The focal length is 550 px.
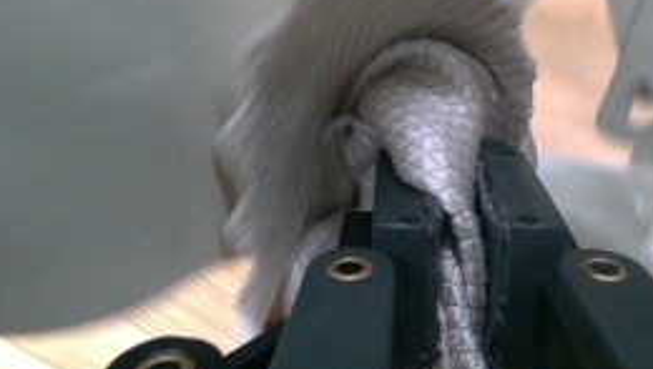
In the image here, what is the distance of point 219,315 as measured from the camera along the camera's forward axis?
15.7cm

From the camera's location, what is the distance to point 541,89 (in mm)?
172

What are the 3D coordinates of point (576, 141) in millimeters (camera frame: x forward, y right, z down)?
(161, 78, -13)

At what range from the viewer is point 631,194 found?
0.150 m

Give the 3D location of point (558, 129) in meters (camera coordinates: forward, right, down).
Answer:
(0.164, 0.073, -0.017)

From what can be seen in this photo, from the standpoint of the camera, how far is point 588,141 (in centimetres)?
16.0

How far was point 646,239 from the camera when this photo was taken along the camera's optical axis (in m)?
0.143

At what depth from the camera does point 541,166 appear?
15.9cm

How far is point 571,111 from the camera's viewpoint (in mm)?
167

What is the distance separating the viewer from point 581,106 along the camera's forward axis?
16.7 centimetres

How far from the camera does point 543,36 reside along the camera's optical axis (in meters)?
0.183

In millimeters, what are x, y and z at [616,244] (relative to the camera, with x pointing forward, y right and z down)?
(144, 81, 17)

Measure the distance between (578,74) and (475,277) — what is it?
0.122m
